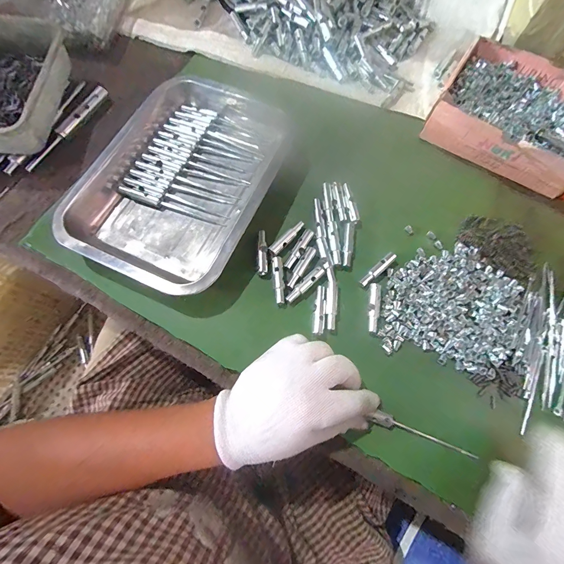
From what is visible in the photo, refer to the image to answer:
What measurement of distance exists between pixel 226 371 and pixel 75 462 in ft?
0.466

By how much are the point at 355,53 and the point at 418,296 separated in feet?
1.139

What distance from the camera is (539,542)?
8.00 inches

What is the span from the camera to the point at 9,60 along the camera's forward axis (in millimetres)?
406

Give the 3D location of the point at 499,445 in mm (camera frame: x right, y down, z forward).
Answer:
(211, 159, 304)

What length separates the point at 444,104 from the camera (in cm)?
35.0

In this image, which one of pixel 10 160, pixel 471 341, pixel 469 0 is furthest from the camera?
pixel 469 0

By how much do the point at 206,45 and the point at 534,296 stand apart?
1.750ft

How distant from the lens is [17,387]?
32.37 inches

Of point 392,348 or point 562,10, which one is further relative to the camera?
point 562,10

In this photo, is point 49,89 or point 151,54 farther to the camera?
point 151,54

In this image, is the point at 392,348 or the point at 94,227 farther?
the point at 94,227

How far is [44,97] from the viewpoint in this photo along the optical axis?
363mm

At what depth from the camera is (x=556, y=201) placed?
36.7cm

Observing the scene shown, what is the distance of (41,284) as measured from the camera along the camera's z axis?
78.0 cm

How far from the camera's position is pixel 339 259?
1.107ft

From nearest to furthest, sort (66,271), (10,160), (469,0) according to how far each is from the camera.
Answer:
(66,271), (10,160), (469,0)

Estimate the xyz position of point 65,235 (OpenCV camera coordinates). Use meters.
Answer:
(-0.218, -0.047, 0.314)

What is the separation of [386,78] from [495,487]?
1.543 feet

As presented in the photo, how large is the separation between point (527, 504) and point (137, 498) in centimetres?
29.4

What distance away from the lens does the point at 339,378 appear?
0.859 feet

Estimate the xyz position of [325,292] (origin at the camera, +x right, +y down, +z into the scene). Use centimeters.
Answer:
(4.5, 1.1, 32.5)

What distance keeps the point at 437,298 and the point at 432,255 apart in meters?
0.050
